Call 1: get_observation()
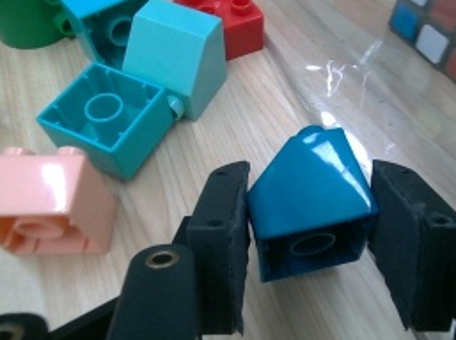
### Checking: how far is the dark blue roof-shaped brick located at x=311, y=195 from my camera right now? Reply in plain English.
I'd estimate 84 mm.

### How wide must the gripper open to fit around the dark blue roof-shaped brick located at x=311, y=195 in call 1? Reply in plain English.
Around 27 mm, I'd say.

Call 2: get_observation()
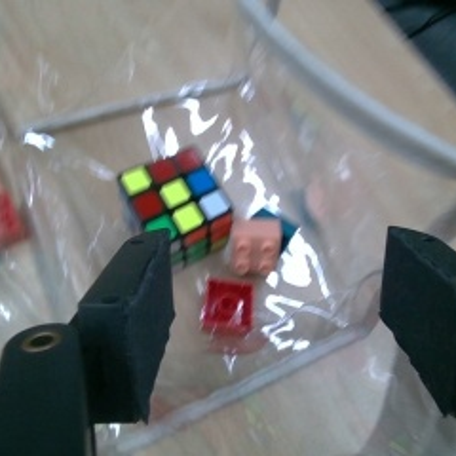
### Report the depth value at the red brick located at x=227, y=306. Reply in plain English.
Its depth is about 274 mm.

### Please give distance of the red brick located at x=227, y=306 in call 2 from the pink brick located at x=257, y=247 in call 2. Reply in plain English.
It comes to 44 mm.

